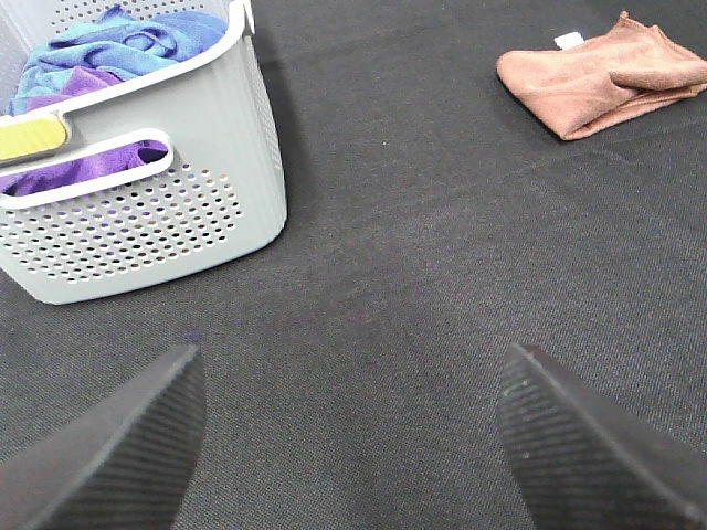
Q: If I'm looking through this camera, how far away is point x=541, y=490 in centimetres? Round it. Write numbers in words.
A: Ten centimetres
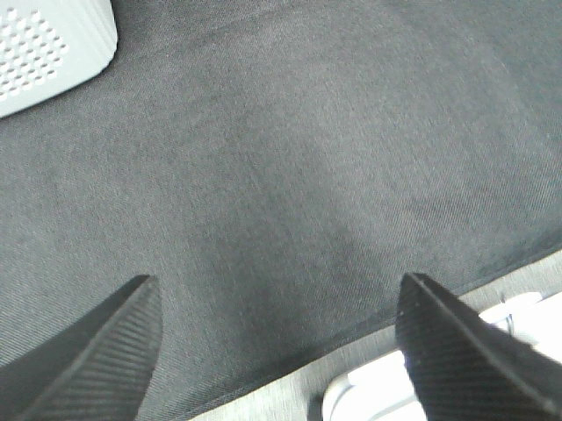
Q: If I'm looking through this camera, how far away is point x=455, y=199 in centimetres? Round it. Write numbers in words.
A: Thirty-six centimetres
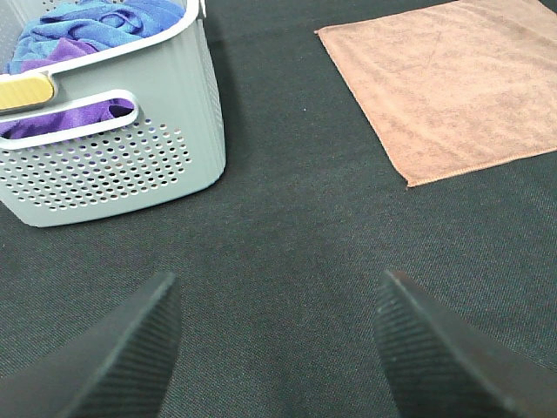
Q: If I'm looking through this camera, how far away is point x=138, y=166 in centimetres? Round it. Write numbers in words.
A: Forty-two centimetres
